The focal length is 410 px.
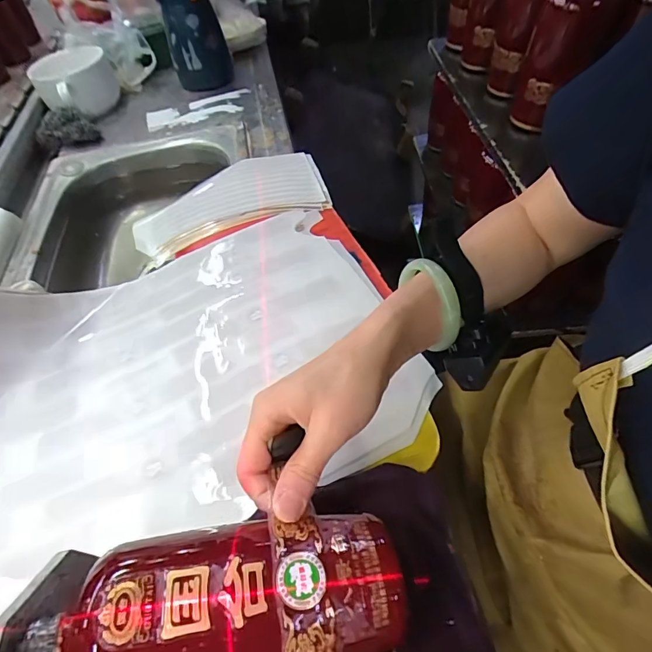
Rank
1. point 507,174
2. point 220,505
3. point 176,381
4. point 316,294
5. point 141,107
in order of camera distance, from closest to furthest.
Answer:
point 220,505, point 176,381, point 316,294, point 507,174, point 141,107

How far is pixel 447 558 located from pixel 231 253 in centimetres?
39.9

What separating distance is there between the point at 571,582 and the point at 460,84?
0.811 meters

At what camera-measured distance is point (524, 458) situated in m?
0.381

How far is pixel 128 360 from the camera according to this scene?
0.434 m

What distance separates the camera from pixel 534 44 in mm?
576

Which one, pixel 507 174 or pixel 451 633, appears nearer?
pixel 451 633

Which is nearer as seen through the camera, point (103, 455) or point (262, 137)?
point (103, 455)

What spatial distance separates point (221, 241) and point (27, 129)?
0.499 metres

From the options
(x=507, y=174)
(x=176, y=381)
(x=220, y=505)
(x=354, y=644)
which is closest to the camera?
(x=354, y=644)

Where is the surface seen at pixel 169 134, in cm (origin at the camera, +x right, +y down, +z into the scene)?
(-28.2, -34.5, 74.7)

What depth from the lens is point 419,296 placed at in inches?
11.93

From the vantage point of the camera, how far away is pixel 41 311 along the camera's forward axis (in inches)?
17.85

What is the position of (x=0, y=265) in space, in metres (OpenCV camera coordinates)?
(-0.432, -0.080, 0.549)

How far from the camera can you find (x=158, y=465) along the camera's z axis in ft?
1.193

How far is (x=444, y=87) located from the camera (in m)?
0.890

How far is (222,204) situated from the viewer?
0.714 meters

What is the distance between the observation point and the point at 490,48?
0.739 m

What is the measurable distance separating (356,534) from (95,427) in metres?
0.282

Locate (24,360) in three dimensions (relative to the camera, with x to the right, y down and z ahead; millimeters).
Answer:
(-308, 36, 424)

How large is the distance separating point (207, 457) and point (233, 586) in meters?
0.171

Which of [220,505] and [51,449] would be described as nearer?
[220,505]

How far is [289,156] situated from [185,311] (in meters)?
0.331
